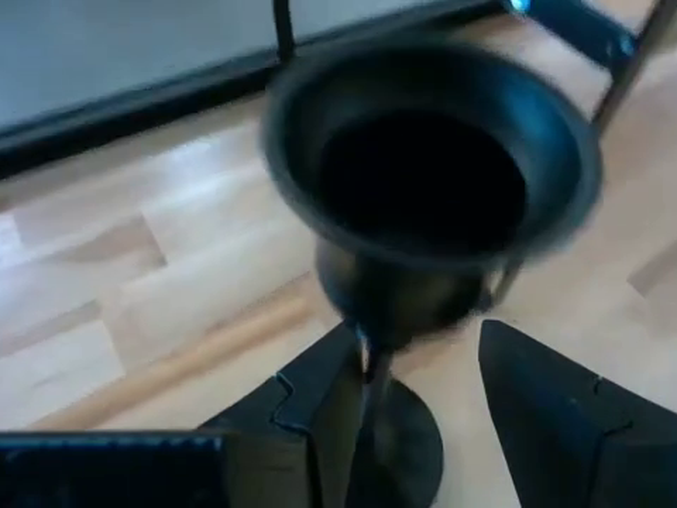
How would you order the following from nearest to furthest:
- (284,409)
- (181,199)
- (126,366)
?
1. (284,409)
2. (126,366)
3. (181,199)

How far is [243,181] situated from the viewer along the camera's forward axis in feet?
0.844

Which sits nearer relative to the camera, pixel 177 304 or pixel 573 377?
pixel 573 377

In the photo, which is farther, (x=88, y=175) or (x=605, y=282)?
(x=88, y=175)

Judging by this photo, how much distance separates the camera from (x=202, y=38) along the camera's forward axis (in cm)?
31.7

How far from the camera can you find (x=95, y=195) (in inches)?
10.02

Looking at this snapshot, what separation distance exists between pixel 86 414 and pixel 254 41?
246 mm

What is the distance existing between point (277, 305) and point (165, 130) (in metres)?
0.138

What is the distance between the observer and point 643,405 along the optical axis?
0.061 meters

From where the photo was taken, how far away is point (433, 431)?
17.8cm

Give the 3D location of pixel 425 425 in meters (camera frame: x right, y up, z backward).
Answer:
(0.035, -0.068, -0.177)

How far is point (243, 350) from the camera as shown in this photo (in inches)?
8.03

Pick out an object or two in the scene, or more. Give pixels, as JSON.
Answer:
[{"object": "stem", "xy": [370, 370]}]

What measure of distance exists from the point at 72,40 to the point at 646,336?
15.14 inches

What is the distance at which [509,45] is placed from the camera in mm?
323

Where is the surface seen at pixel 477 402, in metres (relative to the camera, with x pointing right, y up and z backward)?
(0.059, -0.063, -0.188)

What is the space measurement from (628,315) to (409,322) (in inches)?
7.01

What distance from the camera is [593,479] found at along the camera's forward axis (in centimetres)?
5.7
